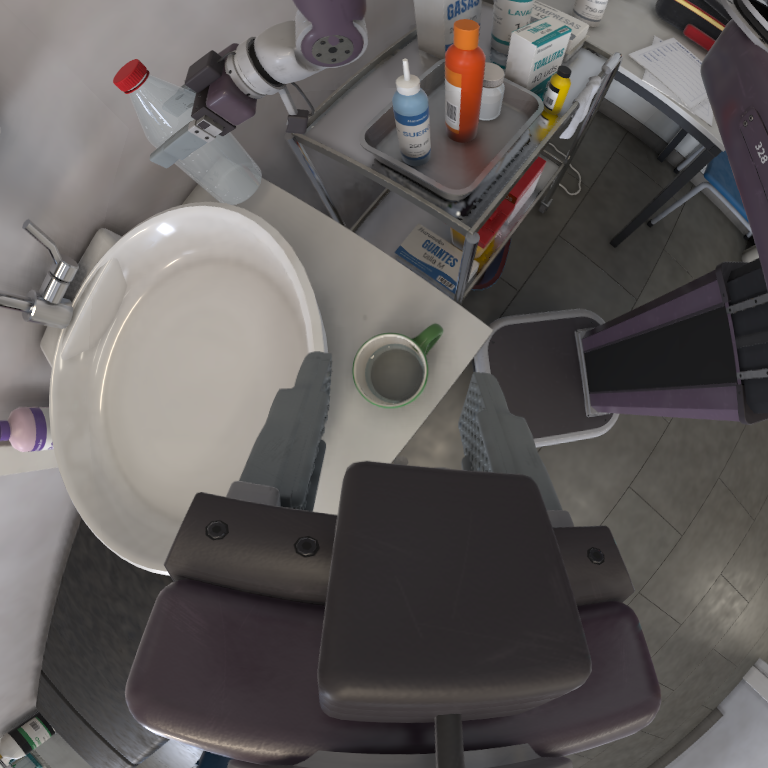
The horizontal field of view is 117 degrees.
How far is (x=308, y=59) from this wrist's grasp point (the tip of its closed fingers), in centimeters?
31.9

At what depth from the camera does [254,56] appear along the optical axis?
9.51 inches

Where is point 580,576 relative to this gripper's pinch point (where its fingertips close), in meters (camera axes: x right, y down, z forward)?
(0.034, 0.037, -0.095)

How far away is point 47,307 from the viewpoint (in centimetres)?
36.9

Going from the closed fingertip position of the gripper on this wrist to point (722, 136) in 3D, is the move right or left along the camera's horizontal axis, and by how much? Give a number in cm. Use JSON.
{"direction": "right", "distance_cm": 22.9}

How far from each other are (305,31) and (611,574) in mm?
390

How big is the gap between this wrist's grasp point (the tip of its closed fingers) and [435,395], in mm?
326

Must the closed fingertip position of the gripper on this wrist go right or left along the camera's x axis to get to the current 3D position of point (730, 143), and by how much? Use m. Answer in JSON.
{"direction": "right", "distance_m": 0.225}

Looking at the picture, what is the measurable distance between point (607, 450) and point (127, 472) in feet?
4.793

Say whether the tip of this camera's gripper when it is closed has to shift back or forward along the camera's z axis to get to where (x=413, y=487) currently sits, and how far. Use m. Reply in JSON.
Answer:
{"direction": "back", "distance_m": 0.106}

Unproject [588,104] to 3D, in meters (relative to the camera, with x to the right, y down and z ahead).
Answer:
(0.432, -0.591, 0.558)

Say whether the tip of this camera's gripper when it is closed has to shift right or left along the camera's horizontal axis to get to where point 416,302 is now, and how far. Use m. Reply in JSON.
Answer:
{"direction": "right", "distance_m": 0.037}

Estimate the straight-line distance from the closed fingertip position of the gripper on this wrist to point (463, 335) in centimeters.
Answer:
34.0

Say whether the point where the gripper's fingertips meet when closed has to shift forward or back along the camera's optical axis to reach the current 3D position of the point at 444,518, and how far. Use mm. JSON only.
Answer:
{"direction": "back", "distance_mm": 110}

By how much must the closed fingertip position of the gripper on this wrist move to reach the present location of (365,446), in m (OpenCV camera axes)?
(-0.030, 0.079, 0.330)

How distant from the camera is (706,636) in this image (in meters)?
1.089

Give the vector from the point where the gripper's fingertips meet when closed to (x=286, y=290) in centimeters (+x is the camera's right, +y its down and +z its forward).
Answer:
(-12.9, -12.0, 29.6)

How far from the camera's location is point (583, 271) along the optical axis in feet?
4.181

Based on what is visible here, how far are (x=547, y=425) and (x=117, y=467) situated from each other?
41.97 inches

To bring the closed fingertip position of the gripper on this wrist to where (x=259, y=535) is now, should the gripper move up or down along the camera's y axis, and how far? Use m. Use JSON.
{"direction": "down", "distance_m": 0.026}
